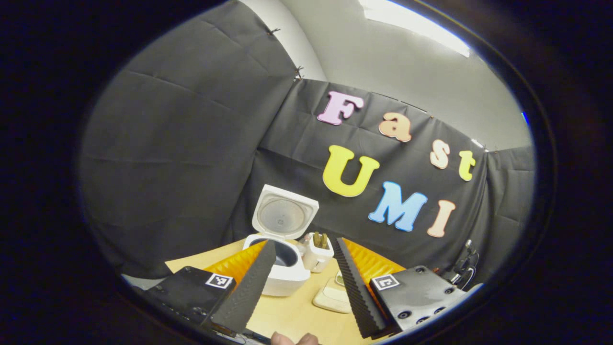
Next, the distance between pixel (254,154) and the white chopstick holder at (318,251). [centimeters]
90.3 centimeters
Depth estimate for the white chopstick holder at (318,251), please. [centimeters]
66.3 centimeters
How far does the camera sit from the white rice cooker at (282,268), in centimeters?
43.1 centimeters
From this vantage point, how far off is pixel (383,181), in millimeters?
923 millimeters
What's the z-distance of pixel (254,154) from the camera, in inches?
44.7 inches
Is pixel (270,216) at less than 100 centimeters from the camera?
yes
